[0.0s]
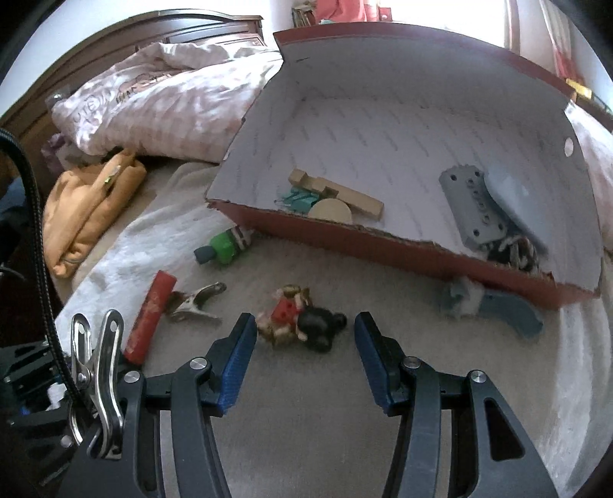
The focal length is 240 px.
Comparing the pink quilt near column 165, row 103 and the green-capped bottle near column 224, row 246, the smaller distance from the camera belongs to the green-capped bottle.
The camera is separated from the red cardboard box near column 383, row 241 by 11.0 centimetres.
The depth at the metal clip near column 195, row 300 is 13.9 centimetres.
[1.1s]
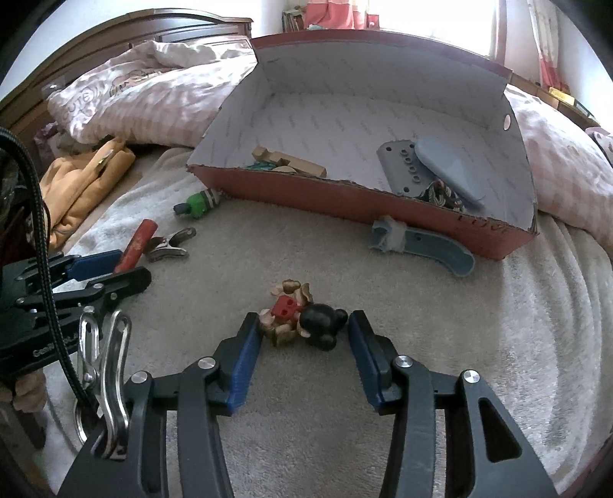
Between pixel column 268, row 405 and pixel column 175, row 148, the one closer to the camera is pixel column 268, row 405.
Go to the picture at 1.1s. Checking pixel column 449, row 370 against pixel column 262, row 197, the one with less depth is pixel column 449, row 370.
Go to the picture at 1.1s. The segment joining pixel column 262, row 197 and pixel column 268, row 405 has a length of 15.1 centimetres.
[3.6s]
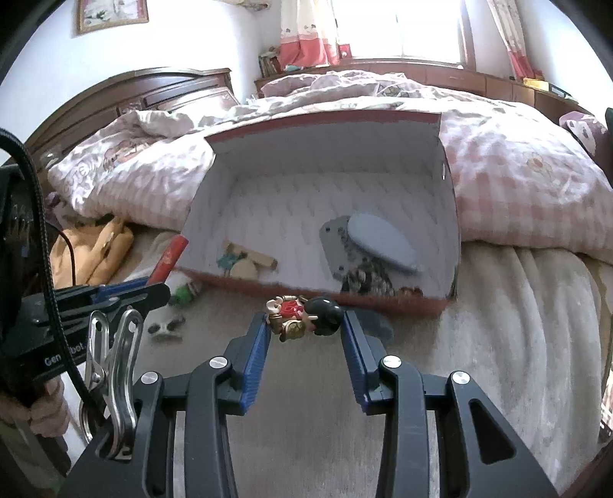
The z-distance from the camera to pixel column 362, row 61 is 171.5 centimetres.
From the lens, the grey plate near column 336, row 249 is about 22.8 centimetres away.
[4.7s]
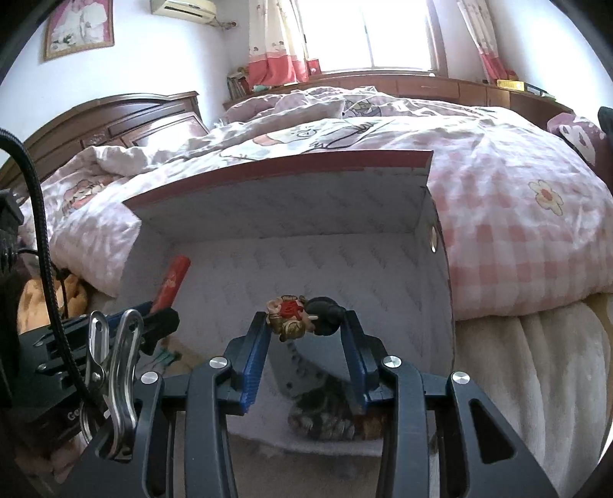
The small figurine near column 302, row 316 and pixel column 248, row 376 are 4.9 centimetres apart.
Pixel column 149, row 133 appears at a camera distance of 109.4 centimetres.
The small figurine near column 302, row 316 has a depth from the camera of 11.5 centimetres.
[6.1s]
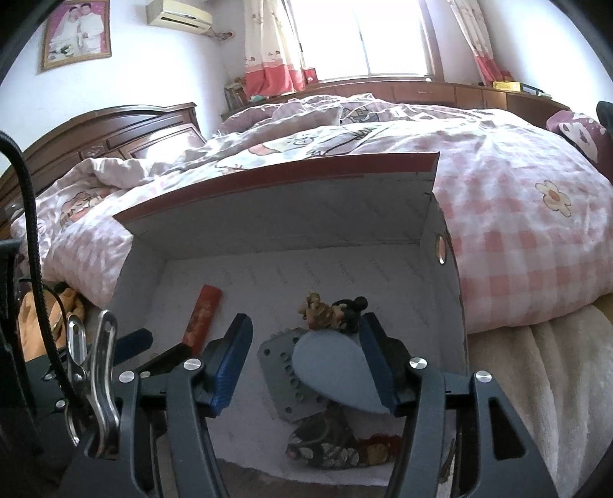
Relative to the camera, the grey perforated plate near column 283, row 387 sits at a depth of 14.3 centimetres.
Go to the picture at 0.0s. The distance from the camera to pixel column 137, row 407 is 4.8 centimetres.
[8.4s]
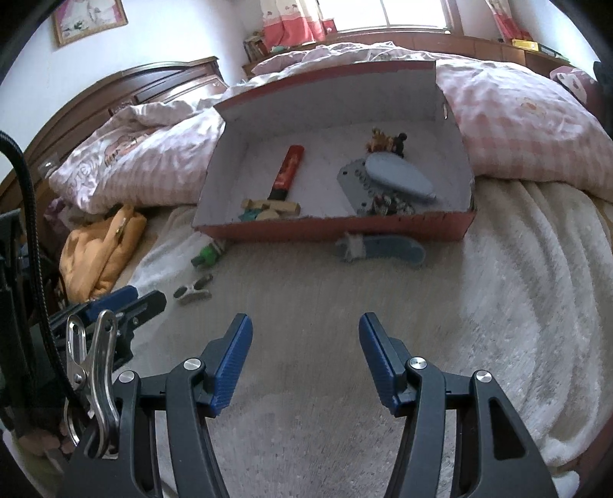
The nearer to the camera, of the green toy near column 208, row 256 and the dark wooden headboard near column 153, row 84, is the green toy.
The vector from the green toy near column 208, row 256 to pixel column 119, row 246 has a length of 27.4 centimetres.
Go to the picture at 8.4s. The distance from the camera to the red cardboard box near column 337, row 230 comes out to 19.8 centimetres.
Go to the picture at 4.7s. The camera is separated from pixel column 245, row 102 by 96.9 centimetres.
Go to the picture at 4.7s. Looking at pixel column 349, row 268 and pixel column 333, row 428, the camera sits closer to pixel column 333, row 428.
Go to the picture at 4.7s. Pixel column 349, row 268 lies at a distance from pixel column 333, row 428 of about 12.1 centimetres.
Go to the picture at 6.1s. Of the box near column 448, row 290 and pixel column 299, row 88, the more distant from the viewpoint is pixel column 299, row 88.
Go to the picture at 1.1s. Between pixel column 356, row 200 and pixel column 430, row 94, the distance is 17.4 centimetres.
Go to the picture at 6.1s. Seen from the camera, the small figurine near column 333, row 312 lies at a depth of 13.8 centimetres.
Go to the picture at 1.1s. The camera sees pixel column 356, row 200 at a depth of 14.6 centimetres.
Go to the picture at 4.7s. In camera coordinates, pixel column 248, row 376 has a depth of 7.1 centimetres.
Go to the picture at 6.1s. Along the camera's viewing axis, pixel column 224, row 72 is 191.5 centimetres out.
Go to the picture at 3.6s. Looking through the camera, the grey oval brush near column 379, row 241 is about 20.4 centimetres away.
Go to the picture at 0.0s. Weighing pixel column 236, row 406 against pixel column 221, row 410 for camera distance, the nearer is pixel column 221, row 410.
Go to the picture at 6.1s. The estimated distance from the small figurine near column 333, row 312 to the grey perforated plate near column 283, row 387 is 6.4 centimetres.
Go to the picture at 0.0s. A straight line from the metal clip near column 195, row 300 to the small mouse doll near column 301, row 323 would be 7.5 centimetres long.
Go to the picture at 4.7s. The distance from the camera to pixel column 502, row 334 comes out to 14.4 centimetres.
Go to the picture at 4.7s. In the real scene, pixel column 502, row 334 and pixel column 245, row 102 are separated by 127.7 centimetres, point to point.
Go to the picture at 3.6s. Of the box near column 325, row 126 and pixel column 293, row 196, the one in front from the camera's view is the box near column 325, row 126.
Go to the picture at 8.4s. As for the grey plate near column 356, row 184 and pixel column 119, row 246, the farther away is pixel column 119, row 246.
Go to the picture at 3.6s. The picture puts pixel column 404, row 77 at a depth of 86.8 centimetres.
